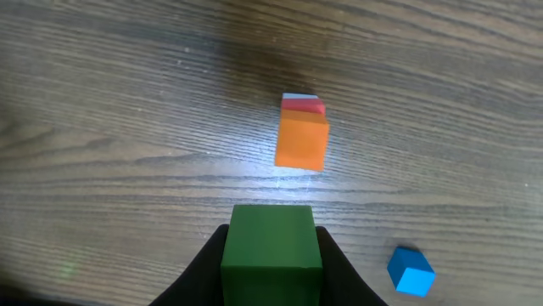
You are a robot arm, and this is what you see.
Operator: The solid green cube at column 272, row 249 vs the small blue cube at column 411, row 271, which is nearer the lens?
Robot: solid green cube
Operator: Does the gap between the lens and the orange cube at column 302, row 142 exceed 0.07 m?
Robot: Yes
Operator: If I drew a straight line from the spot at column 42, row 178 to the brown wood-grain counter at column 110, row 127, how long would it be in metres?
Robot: 0.087
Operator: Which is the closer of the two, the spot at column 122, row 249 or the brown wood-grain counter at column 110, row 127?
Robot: brown wood-grain counter at column 110, row 127
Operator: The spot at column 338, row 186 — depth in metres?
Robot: 0.234
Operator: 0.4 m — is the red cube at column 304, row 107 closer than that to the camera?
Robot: Yes
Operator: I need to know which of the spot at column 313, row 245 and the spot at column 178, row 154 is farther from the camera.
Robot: spot at column 178, row 154
